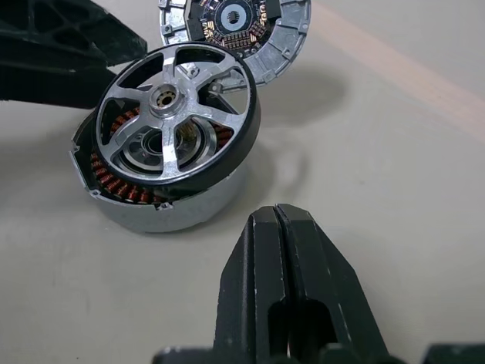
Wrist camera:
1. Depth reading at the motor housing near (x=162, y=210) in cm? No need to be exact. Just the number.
14
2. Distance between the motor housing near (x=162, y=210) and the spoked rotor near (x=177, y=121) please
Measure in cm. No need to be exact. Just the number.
4
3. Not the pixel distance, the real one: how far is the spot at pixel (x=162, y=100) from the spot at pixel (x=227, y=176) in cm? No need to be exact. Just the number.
5
